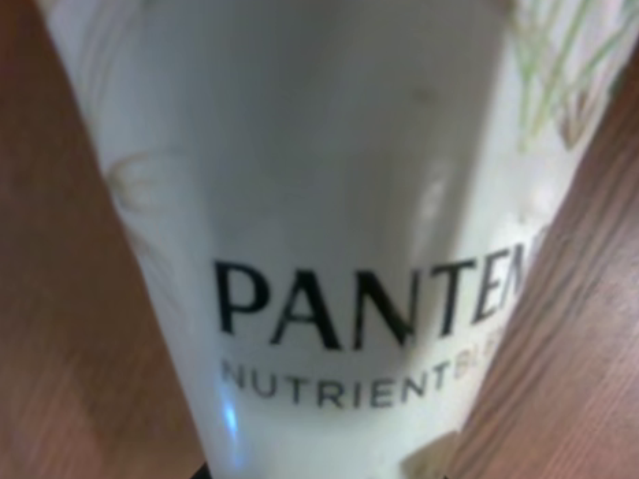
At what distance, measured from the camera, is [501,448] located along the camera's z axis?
0.193 m

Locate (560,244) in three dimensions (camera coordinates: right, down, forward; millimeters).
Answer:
(100, 2, 184)

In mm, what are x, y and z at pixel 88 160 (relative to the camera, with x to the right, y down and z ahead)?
(-104, -35, 199)

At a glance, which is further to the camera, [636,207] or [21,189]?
[21,189]

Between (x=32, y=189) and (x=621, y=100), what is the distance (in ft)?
0.845

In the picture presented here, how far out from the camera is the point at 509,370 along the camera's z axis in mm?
190

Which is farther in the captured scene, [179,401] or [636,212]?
[179,401]

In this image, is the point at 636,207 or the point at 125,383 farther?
the point at 125,383

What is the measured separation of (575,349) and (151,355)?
18.6 centimetres

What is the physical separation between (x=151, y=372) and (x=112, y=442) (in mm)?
40

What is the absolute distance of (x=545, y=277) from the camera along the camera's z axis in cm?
18.6

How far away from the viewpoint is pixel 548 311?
18.7cm

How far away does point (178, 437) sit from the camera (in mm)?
205

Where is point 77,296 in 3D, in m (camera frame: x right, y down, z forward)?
(-0.112, 0.026, 0.204)

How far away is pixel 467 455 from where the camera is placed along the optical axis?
19.4 cm

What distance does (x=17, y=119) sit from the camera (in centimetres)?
20.0

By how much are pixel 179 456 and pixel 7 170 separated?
154 mm

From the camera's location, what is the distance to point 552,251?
0.185m

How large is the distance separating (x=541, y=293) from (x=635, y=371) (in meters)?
0.052

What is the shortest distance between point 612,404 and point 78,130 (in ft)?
0.859

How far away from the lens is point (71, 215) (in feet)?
0.660
